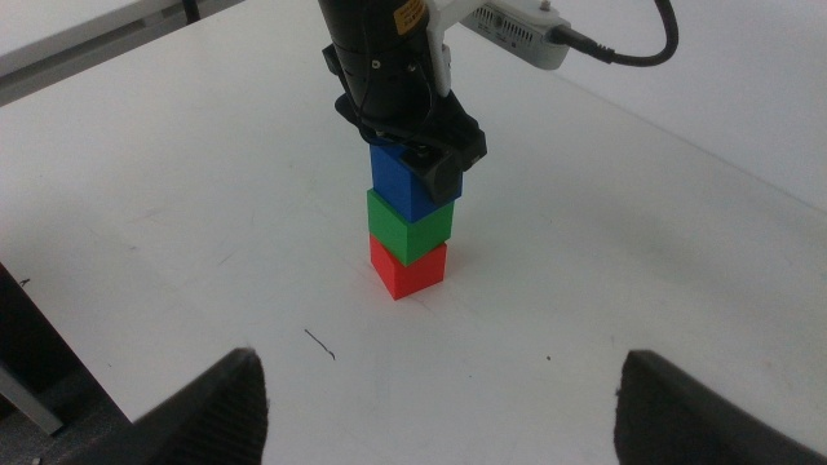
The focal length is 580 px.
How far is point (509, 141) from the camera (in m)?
0.665
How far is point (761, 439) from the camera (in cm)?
8.2
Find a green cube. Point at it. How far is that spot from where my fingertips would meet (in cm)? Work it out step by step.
Where the fingertips would meet: pixel (446, 387), depth ~ 11.9 cm
Green cube: pixel (406, 238), depth ~ 44.1 cm
Ahead = object depth - fingertip depth = 44.1 - 11.9 = 32.2 cm
Right of the fingertips ~ -1.2 cm
Down from the fingertips ~ -2.6 cm
Distance = sqrt(ahead**2 + right**2 + down**2) = sqrt(32.2**2 + (-1.2)**2 + (-2.6)**2) = 32.3 cm
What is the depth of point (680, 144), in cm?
67.7
